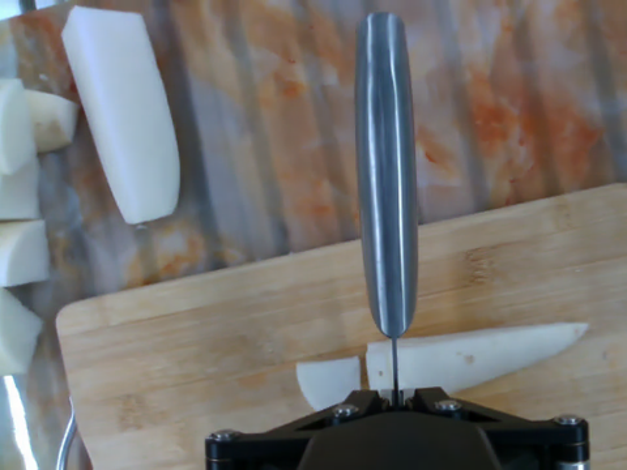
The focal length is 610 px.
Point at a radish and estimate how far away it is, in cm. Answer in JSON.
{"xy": [107, 46], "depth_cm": 34.3}
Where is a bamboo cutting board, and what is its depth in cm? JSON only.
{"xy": [183, 347], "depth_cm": 34.2}
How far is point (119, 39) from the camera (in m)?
0.35
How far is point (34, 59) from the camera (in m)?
0.38
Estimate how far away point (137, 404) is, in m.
0.34
